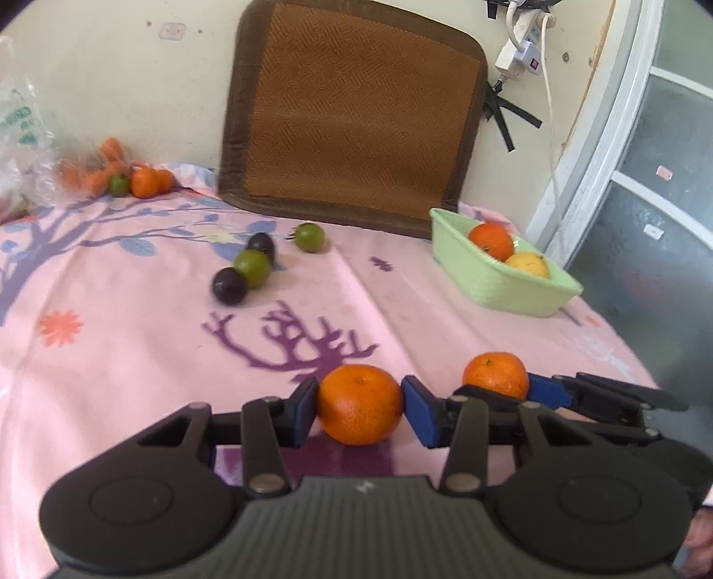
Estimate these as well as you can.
### The point at 345,448 vs the point at 304,353, which is nearer the lens?
The point at 345,448.

### The point at 137,537 vs the point at 301,287, which is nearer the lens?
The point at 137,537.

### The point at 139,352 vs the point at 576,92, which is nearer the lens?
The point at 139,352.

### the camera and the point at 349,76 less than 19 centimeters apart? (Y/N)
N

